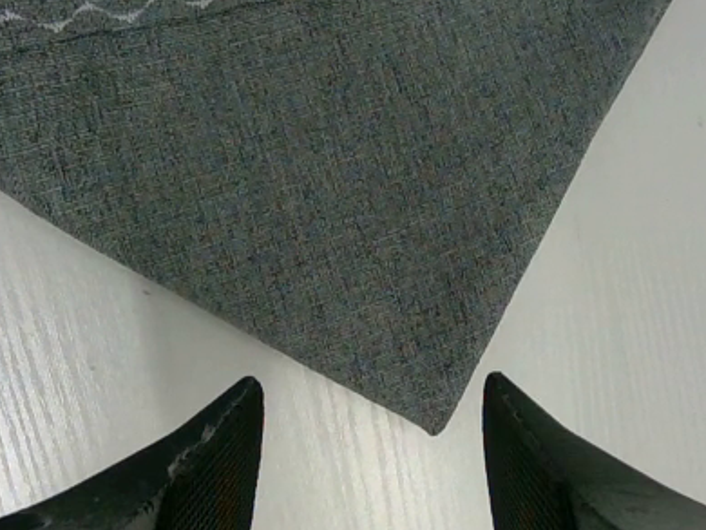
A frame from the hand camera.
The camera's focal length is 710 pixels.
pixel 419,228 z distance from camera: 0.220 m
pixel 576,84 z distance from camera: 0.230 m
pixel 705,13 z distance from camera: 0.261 m
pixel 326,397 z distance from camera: 0.222 m
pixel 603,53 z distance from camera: 0.231 m
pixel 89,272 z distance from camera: 0.202 m
